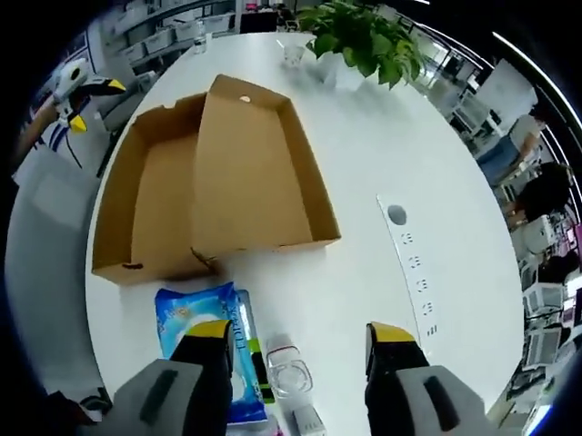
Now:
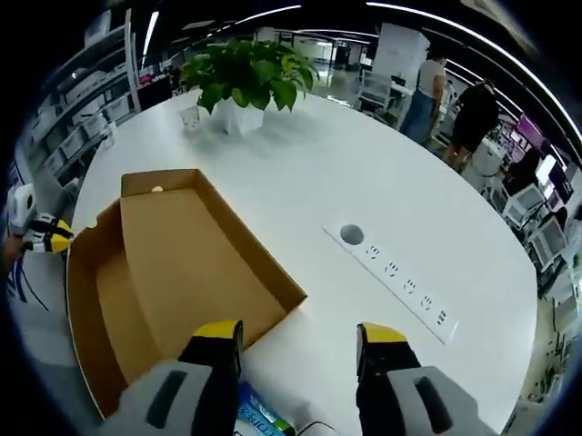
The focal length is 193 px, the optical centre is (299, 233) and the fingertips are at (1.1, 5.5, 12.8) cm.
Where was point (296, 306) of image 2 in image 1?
[325, 241]
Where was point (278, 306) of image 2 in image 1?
[309, 234]
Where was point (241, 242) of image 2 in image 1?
[304, 172]
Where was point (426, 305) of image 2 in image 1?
[425, 310]
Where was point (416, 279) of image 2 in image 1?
[430, 283]
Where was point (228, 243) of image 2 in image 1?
[292, 168]
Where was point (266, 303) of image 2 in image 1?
[301, 227]
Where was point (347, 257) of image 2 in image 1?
[385, 231]
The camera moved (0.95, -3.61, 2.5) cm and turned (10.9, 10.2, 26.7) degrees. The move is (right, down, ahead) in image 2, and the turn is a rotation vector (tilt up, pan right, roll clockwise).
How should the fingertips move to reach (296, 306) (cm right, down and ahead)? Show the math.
Same point in image 1: (325, 241)
Lens distortion: too large to triangulate
Estimated depth: about 20.7 cm
Right of the camera: about -0.3 cm
Down from the camera: about 8.3 cm
Offset = (right, down, depth) - fingertips = (-0.3, 8.3, 20.7) - (1.1, 5.5, 12.8) = (-1.4, 2.8, 7.9) cm
Between the fingers? no
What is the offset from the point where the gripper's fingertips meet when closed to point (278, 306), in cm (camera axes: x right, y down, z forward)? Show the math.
Same point in image 1: (309, 234)
Lens distortion: too large to triangulate
Estimated depth: about 22.4 cm
Right of the camera: about -2.5 cm
Down from the camera: about 9.0 cm
Offset = (right, down, depth) - fingertips = (-2.5, 9.0, 22.4) - (1.1, 5.5, 12.8) = (-3.6, 3.5, 9.6) cm
Between the fingers? no
